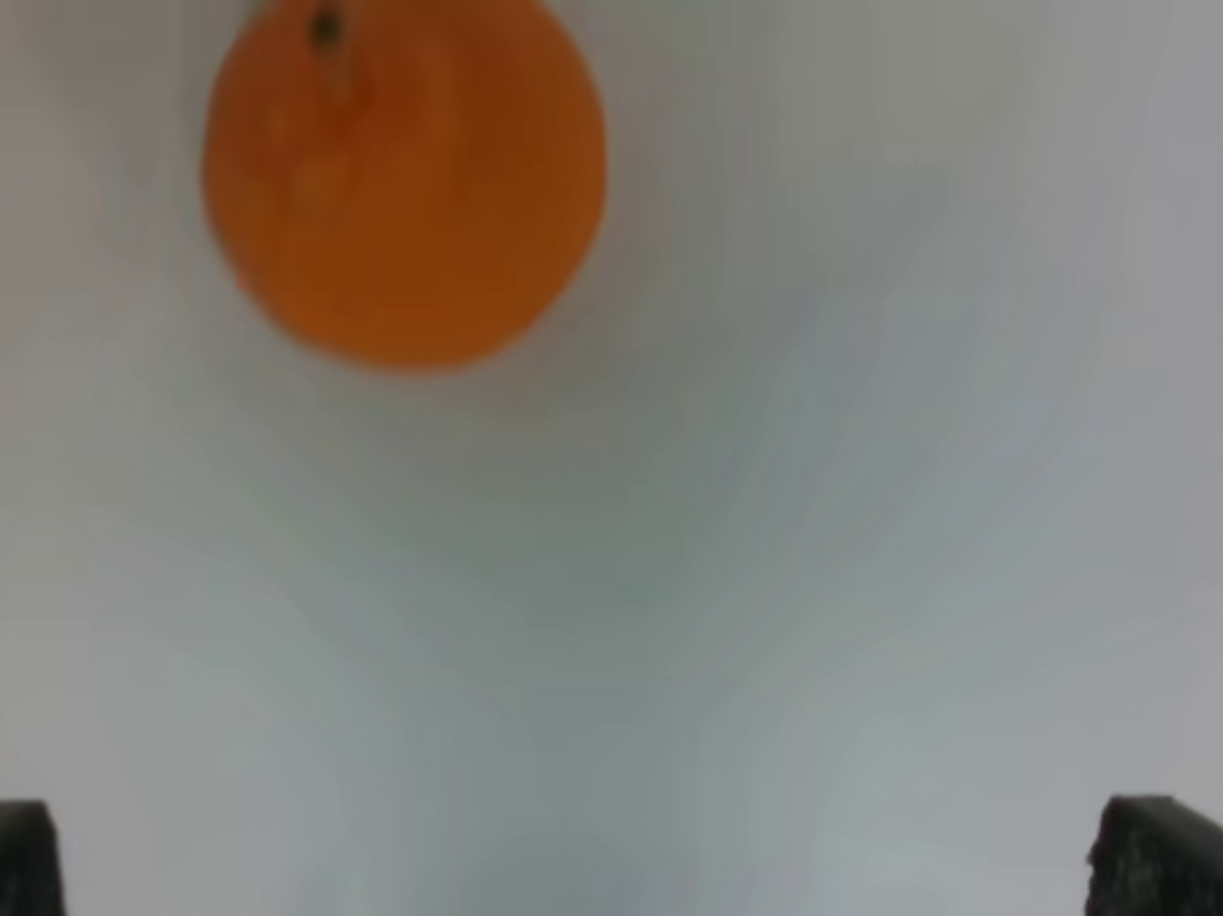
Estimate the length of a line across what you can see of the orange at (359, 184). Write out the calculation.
True size ≈ 9.0 cm
Edges: (204, 184), (604, 184)
Apparent size = 604 − 204 = 400 px
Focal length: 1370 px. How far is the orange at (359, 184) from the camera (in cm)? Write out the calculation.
Depth = focal length × true size ÷ apparent size = 1370 × 9.0 ÷ 400 = 30.8 cm
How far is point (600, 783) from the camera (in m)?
0.34
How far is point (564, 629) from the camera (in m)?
0.34
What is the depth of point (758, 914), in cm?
34.7
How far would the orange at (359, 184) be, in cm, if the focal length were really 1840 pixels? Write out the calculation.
Depth = focal length × true size ÷ apparent size = 1840 × 9.0 ÷ 400 = 41.4 cm
